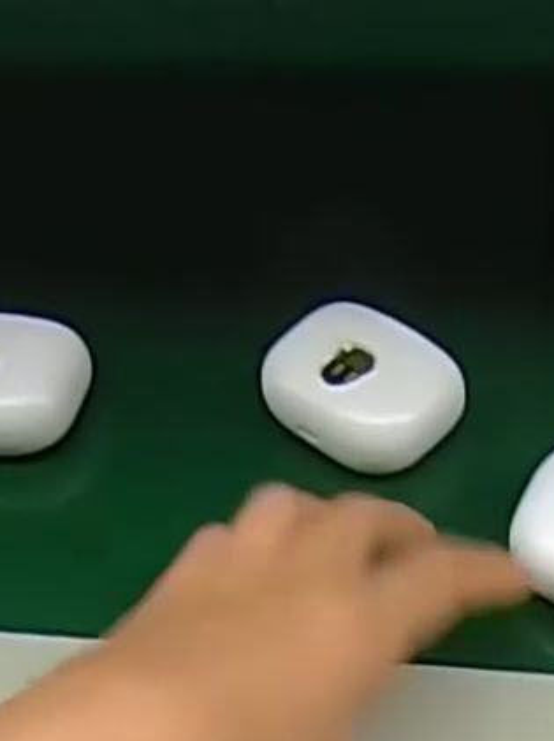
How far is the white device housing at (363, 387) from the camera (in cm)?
37.3
